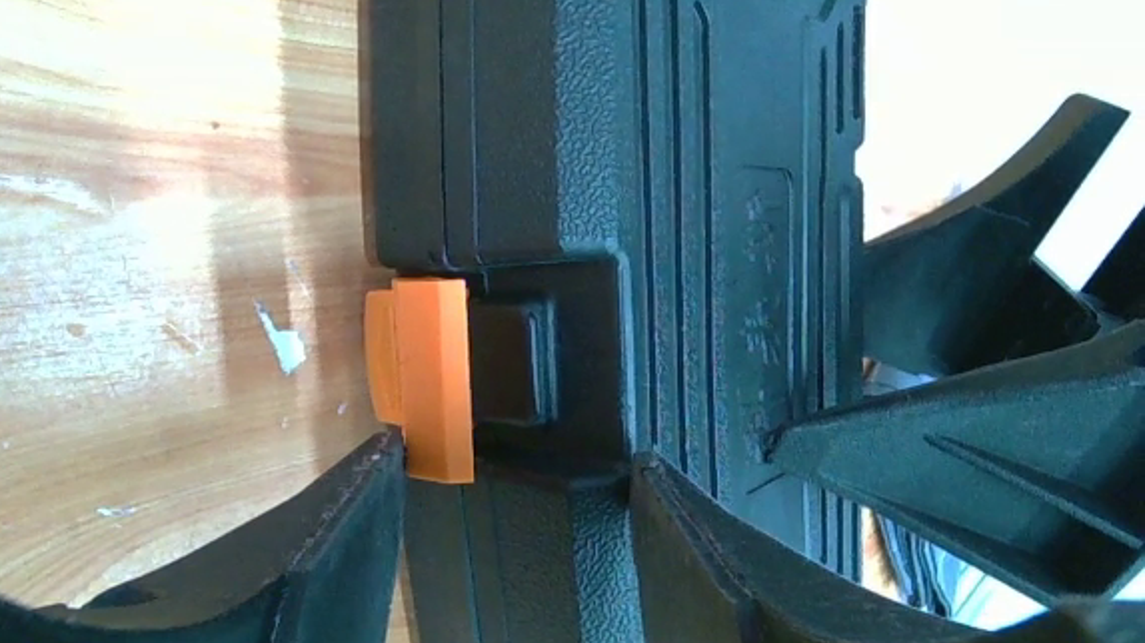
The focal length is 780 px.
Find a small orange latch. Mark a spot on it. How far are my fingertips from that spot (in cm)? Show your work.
Where the fingertips would meet: pixel (513, 461), depth ≈ 14.9 cm
Small orange latch: pixel (414, 322), depth ≈ 14.9 cm
Forward = object depth - fingertip depth = 14.9 - 14.9 = 0.0 cm
Right of the fingertips ≈ -1.9 cm
Down from the fingertips ≈ -2.7 cm
Straight-line distance = √(forward² + right² + down²) = √(0.0² + (-1.9)² + (-2.7)²) = 3.3 cm
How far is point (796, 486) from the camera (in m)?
0.208
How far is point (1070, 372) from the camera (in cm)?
16.8
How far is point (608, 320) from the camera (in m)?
0.152
